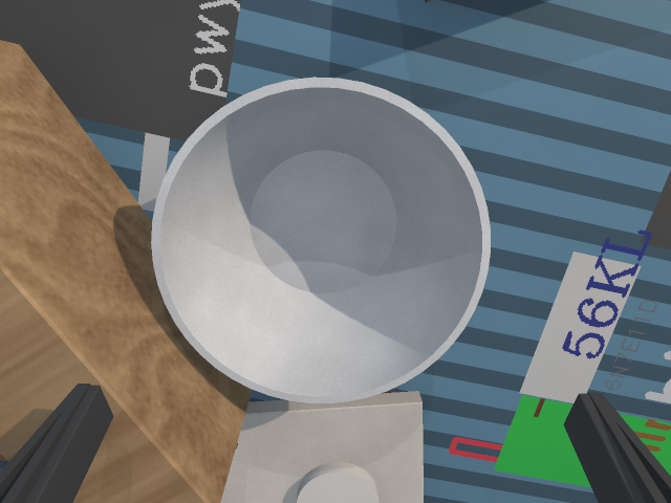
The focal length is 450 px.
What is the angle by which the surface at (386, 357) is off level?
72°
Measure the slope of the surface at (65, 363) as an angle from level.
0°
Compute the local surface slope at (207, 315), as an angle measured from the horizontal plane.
72°
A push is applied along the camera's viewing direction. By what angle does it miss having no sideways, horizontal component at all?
16°
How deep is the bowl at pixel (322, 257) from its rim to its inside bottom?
48 millimeters
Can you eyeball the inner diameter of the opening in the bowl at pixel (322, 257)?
106 millimeters
